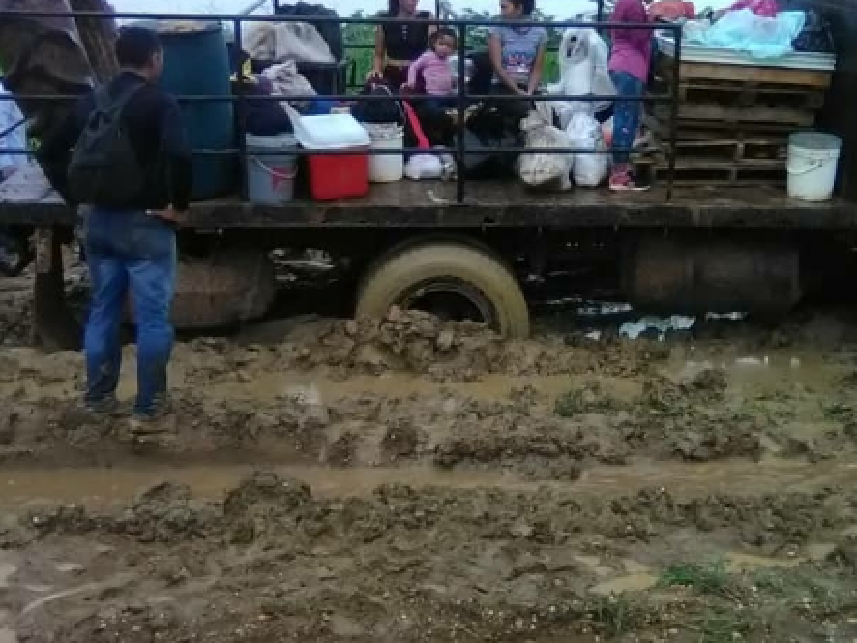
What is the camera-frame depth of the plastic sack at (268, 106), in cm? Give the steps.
Opposite edges: (260, 75), (260, 135)
Real span parallel to the image plane ≈ 33.9 cm
Span in pixels = 135 - 75 = 60 px
Focal length ≈ 1320 px
Depth = focal length * real span / span in pixels = 1320 * 33.9 / 60 = 745.8 cm
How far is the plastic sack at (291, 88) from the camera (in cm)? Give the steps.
Opposite edges: (272, 64), (306, 107)
Real span parallel to the image plane ≈ 32.1 cm
Span in pixels = sqrt((306 - 272)^2 + (107 - 64)^2) = 55 px
Depth = focal length * real span / span in pixels = 1320 * 32.1 / 55 = 770.4 cm
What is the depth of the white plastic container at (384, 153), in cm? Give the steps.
Opposite edges: (384, 122), (385, 183)
Real span parallel to the image plane ≈ 35.9 cm
Span in pixels = sqrt((385 - 384)^2 + (183 - 122)^2) = 61 px
Depth = focal length * real span / span in pixels = 1320 * 35.9 / 61 = 776.9 cm
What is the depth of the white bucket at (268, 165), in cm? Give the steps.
Opposite edges: (271, 135), (271, 205)
Real span parallel to the image plane ≈ 38.5 cm
Span in pixels = 205 - 135 = 70 px
Depth = focal length * real span / span in pixels = 1320 * 38.5 / 70 = 726.0 cm
